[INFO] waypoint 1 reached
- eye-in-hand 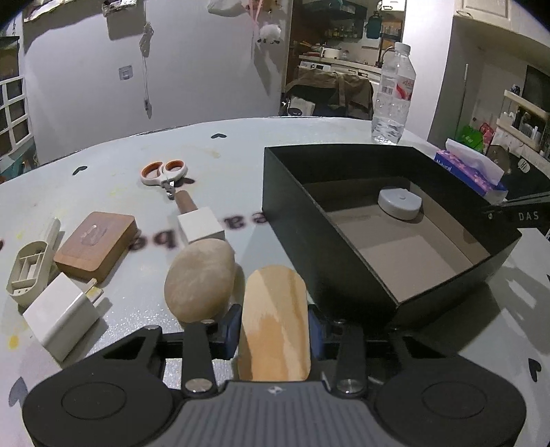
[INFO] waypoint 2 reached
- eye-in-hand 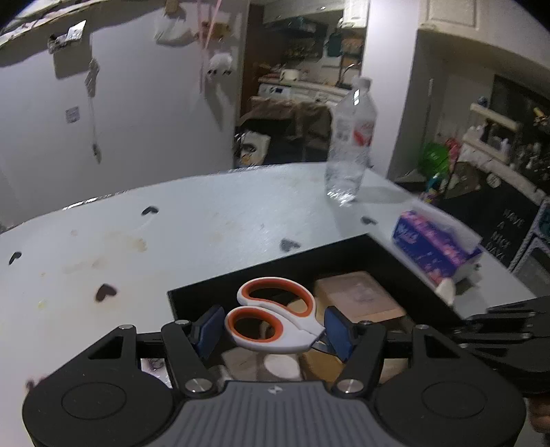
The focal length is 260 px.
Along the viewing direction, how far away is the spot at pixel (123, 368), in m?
0.061
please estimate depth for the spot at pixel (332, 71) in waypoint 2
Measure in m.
2.179
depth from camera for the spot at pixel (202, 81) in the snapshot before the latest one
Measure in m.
0.844
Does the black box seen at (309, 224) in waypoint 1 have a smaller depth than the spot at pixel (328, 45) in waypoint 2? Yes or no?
yes
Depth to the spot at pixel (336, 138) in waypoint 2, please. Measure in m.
0.395
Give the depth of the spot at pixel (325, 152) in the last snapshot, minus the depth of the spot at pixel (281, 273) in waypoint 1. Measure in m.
0.961
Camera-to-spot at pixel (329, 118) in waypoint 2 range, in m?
1.059
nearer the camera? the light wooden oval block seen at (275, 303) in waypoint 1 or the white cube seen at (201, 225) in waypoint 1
light wooden oval block
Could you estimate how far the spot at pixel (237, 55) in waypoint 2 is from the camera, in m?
0.794
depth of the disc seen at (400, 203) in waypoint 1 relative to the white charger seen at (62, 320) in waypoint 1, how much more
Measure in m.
0.140
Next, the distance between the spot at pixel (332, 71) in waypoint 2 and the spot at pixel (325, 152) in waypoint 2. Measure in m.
1.830
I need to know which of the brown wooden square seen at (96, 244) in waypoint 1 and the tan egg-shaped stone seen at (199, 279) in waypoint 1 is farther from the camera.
brown wooden square
